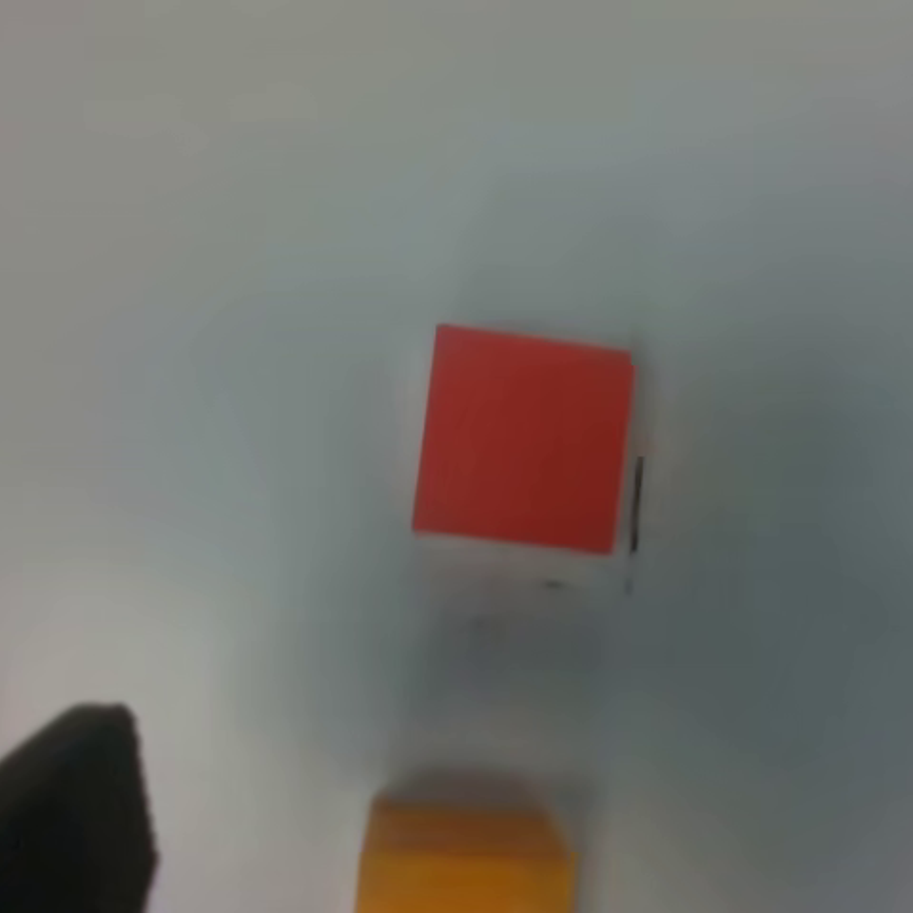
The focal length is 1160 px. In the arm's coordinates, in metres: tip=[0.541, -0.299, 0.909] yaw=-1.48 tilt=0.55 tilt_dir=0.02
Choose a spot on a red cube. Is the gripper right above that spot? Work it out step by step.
Red cube: pixel (524, 413)
Going straight down, the gripper lands at: (474, 686)
Offset right in the picture ~ 0.008 m
Offset up in the picture ~ 0.054 m
Picture right, in the arm's axes = (cos(yaw), sin(yaw)) = (cos(-1.48), sin(-1.48)) = (0.091, -0.996)
Picture up, in the arm's axes = (-sin(yaw), cos(yaw)) = (0.996, 0.091)
Move = offset right * picture right + offset up * picture up = 0.008 * (0.091, -0.996) + 0.054 * (0.996, 0.091) = (0.055, -0.003) m
New position = tip + move = (0.541, -0.299) + (0.055, -0.003) = (0.596, -0.302) m
Length of the move = sqrt(0.055**2 + (-0.003)**2) = 0.055 m
Lined up (within 0.02 m)? 0.055 >= 0.02, so no
